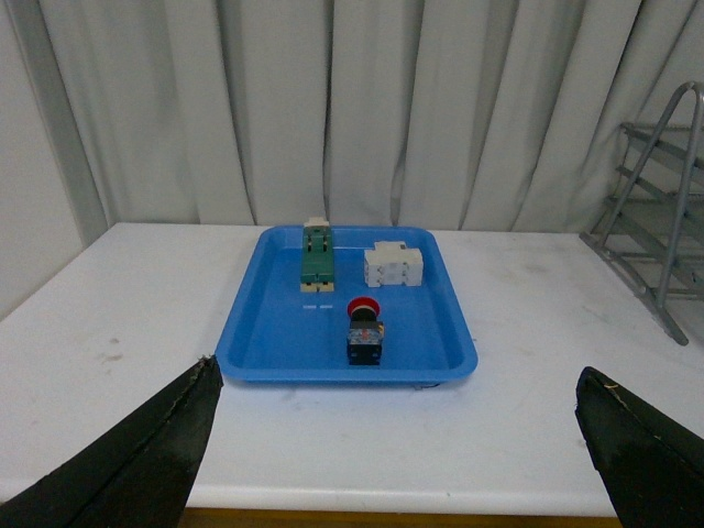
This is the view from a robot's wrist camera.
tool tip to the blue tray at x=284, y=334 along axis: 33 cm
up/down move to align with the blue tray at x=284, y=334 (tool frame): 26 cm down
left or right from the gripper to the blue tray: left
